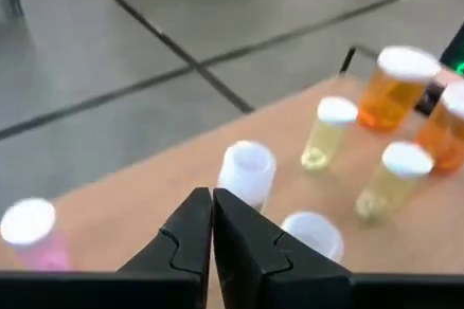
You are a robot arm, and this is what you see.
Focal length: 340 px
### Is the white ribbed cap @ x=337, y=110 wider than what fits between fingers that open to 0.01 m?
Yep

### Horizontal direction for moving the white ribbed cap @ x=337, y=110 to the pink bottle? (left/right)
Left

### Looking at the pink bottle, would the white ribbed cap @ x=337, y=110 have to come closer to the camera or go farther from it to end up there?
Closer

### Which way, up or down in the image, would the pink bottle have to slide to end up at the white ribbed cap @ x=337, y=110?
Up

